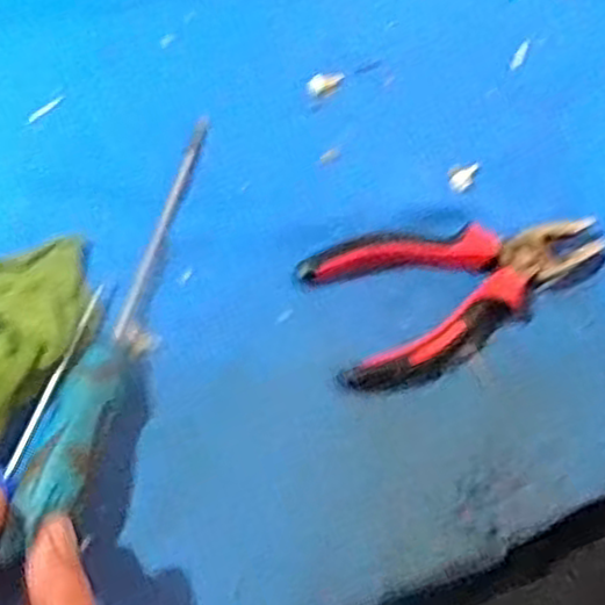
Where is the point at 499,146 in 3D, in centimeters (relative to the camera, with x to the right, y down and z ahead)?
(11.3, -9.0, 46.9)

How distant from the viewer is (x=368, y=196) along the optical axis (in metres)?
0.452

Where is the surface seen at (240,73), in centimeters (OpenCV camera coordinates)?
(-3.7, -13.6, 47.6)

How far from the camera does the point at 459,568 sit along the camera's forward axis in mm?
389

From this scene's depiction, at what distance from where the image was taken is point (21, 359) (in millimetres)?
382

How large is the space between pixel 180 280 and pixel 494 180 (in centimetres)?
18.4

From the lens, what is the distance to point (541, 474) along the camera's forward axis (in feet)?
1.321

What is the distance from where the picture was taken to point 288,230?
43.6 centimetres

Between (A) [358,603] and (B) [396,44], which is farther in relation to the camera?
(B) [396,44]

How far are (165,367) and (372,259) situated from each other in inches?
4.70

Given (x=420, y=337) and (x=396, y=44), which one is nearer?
(x=420, y=337)

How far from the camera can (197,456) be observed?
0.396 meters

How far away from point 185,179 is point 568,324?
0.216 meters

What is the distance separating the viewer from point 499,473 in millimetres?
401

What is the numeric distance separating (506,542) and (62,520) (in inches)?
7.84

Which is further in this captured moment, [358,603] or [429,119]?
[429,119]

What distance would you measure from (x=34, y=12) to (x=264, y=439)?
0.985ft

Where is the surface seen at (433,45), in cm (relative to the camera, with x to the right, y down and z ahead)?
(8.1, -15.8, 49.5)

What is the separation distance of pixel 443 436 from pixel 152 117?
236 millimetres

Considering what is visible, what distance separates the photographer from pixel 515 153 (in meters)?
0.469

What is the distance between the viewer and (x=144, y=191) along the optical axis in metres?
0.445
